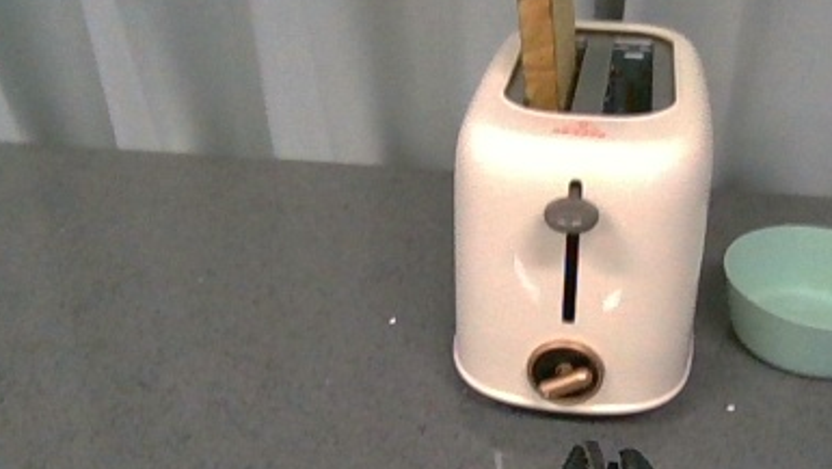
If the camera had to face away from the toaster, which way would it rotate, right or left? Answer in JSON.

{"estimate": "left"}

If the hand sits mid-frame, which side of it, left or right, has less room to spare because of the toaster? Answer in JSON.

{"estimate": "right"}

